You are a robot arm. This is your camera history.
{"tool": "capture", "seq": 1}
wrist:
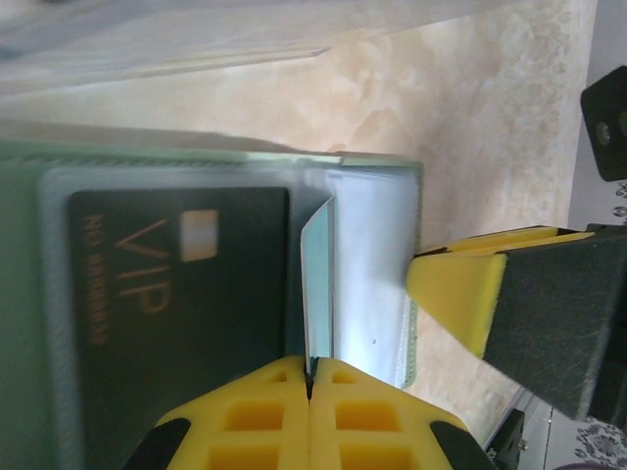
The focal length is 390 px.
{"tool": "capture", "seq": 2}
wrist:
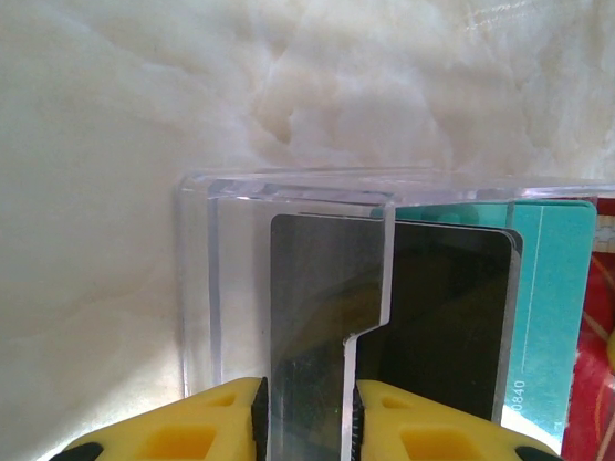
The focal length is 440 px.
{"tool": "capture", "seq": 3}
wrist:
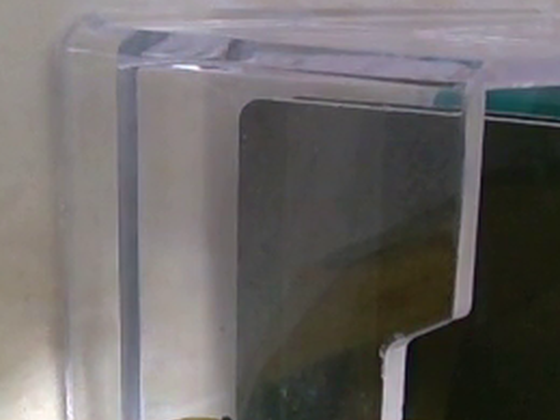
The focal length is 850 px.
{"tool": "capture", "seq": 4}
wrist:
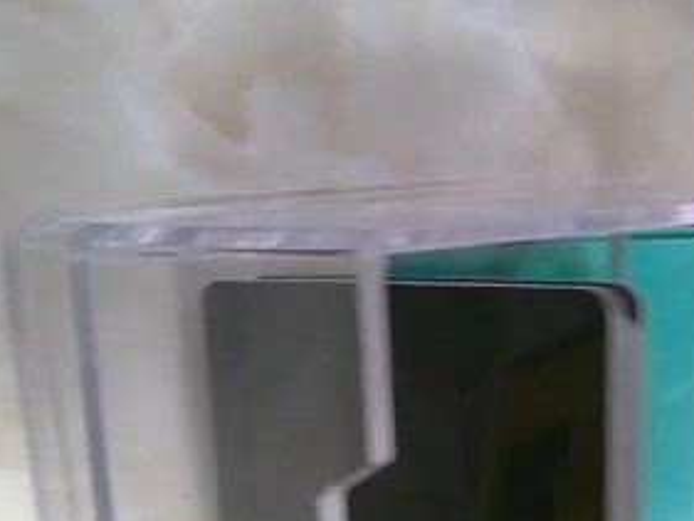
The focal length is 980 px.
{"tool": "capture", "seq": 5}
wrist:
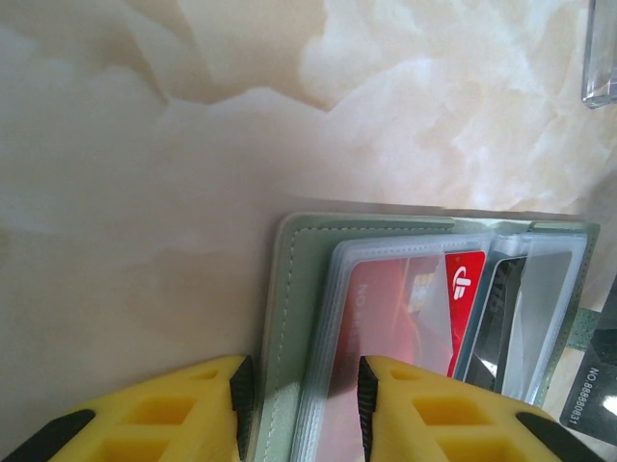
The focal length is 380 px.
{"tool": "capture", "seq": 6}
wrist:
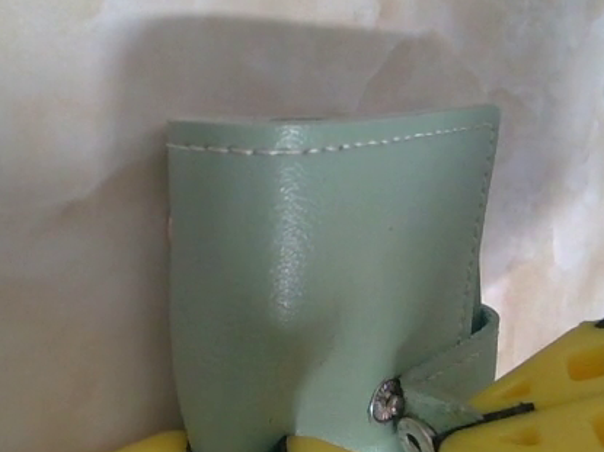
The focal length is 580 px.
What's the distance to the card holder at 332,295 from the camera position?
about 0.087 m
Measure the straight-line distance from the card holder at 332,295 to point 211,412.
about 0.025 m
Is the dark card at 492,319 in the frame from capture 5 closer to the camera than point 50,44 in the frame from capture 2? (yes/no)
no
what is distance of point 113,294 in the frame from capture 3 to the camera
about 0.109 m
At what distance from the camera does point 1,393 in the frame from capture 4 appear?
about 0.121 m
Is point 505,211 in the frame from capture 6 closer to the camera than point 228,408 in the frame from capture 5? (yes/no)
no
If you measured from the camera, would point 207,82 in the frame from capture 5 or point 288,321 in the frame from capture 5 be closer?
point 207,82 in the frame from capture 5
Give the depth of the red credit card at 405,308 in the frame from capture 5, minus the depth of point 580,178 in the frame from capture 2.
-0.157 m
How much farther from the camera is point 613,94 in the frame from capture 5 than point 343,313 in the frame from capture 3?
0.047 m
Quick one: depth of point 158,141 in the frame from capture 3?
about 0.108 m
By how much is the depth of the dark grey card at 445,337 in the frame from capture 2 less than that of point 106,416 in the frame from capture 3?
0.020 m
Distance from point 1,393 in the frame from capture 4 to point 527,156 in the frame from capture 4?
about 0.099 m
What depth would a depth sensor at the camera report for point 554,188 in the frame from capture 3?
about 0.090 m
